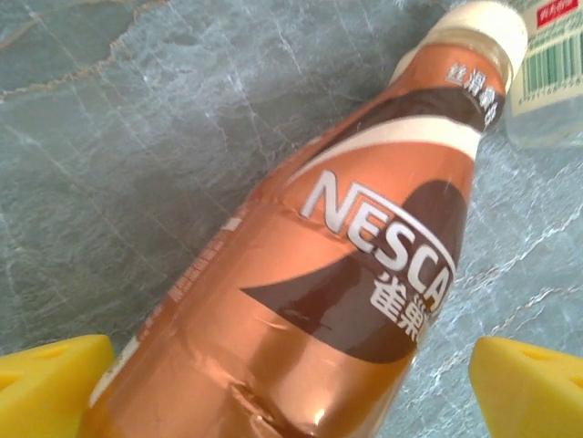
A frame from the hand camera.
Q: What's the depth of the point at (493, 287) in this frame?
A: about 15.6 cm
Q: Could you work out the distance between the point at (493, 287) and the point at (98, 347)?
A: about 15.3 cm
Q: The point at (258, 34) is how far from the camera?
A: about 11.7 cm
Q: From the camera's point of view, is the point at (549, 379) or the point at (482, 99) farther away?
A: the point at (482, 99)
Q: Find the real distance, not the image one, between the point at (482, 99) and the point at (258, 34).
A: about 7.2 cm
